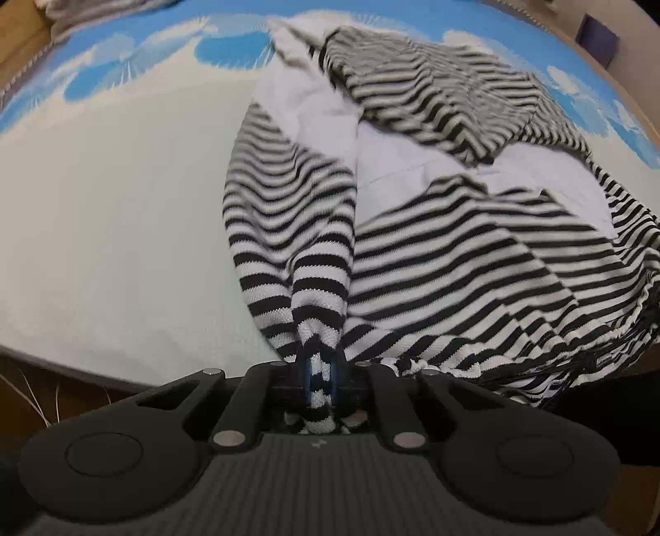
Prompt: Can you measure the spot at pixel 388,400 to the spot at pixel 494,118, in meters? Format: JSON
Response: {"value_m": 0.357}

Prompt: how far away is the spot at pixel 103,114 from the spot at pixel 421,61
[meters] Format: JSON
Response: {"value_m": 0.431}

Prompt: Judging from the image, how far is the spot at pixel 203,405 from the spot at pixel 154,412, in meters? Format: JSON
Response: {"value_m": 0.015}

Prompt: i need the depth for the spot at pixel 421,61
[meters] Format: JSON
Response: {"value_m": 0.284}

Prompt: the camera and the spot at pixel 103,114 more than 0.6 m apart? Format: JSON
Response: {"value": false}

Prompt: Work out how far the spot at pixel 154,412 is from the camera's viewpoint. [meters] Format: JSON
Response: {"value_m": 0.063}

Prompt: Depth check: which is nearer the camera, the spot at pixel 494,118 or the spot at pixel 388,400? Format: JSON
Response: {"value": "spot at pixel 388,400"}

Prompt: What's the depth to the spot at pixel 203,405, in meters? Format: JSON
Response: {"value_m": 0.075}

